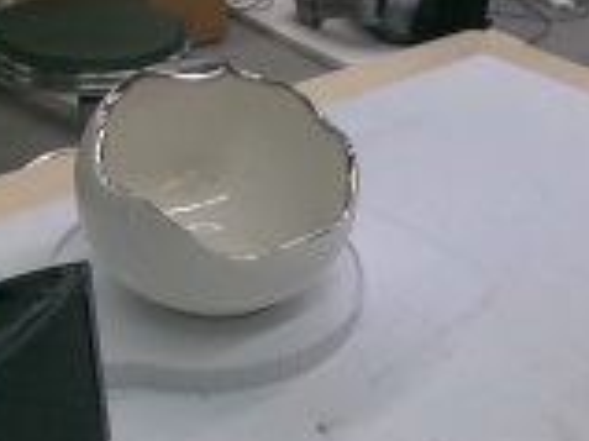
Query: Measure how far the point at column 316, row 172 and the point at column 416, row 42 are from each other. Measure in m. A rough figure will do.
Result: 2.33 m
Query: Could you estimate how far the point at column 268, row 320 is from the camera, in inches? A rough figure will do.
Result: 16 in
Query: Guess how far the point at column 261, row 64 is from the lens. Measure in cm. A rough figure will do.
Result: 252 cm
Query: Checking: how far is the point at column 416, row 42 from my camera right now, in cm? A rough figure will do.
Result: 265 cm
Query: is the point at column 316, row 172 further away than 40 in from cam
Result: no
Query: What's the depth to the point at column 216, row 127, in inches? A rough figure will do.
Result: 17 in
